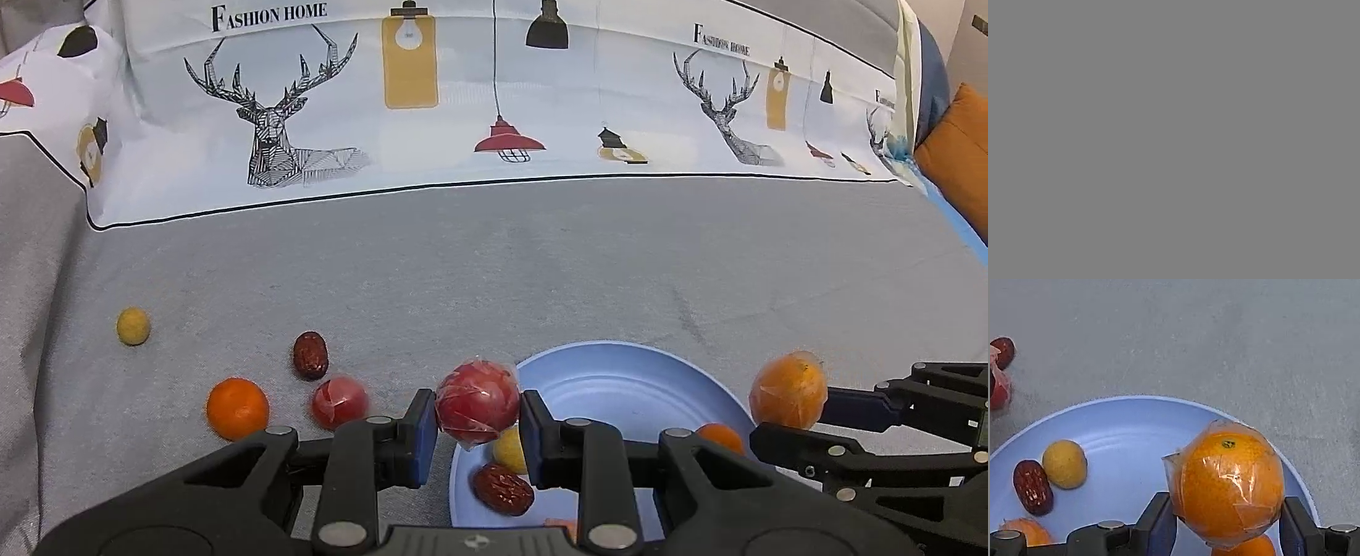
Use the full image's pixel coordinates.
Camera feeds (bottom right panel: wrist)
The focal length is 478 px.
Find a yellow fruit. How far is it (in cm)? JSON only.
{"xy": [1065, 464], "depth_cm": 26.2}
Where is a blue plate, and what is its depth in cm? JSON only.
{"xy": [1131, 430], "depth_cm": 29.6}
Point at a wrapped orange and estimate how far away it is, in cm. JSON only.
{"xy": [1229, 487], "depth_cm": 13.1}
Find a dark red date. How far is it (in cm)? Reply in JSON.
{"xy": [1033, 487], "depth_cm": 25.3}
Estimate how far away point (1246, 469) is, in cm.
13.3
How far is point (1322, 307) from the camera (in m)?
0.404
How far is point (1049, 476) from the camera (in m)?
0.264
